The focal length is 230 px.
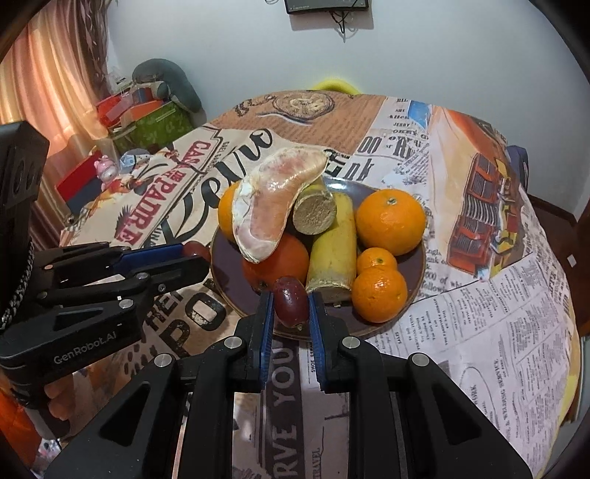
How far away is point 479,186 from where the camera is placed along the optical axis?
0.741 feet

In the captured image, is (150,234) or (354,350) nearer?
(354,350)

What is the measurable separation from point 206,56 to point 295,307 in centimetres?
154.3

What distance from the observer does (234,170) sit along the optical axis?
1.027ft

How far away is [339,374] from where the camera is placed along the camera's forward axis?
0.066 meters

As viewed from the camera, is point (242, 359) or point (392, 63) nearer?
point (242, 359)

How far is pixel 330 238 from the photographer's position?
6.58 inches

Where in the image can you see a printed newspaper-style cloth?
(498,313)

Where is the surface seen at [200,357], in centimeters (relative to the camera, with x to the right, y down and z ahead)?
(-3.2, 4.1, 7.1)

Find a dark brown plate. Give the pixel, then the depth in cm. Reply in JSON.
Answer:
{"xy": [229, 273], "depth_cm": 18.5}

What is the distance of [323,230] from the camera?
6.69 inches

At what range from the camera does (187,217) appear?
263 millimetres

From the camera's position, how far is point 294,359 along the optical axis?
144mm

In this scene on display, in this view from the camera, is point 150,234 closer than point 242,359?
No

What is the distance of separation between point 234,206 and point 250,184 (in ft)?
0.068

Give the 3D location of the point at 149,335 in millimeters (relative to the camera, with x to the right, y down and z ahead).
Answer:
(-124, 82, 166)

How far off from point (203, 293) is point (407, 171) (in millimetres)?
285

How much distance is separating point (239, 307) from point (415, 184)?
0.246 m

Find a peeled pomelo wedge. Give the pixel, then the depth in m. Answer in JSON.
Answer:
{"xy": [271, 206], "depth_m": 0.153}

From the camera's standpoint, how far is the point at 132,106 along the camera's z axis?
98.7cm

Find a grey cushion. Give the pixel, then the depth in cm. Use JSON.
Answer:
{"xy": [162, 95], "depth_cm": 107.3}
